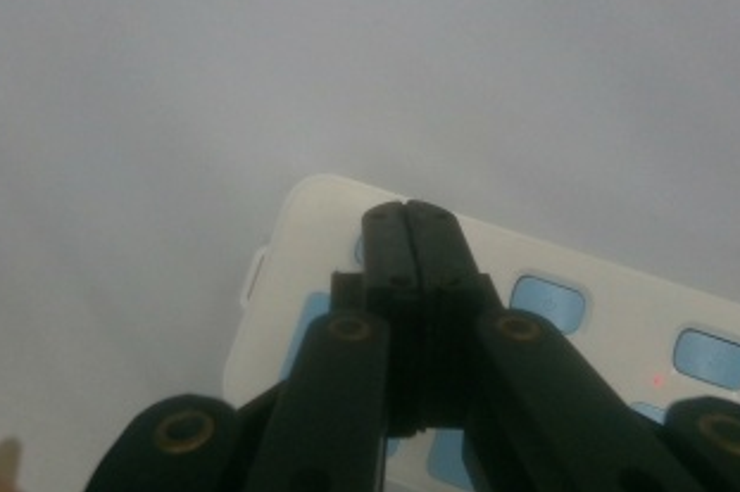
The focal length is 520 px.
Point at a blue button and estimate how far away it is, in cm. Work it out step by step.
Location: (548, 303)
Endpoints: (514, 284), (581, 316)
Apparent size = sqrt((581 - 514)**2 + (316 - 284)**2) = 74 px
Real size ~ 1.8 cm
Distance from the camera = focal length * real size / apparent size = 520 * 1.8 / 74 = 12.6 cm
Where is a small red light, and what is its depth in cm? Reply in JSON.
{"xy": [657, 379], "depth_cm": 12.8}
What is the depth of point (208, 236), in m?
0.17
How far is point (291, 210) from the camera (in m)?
0.14
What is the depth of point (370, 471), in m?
0.05
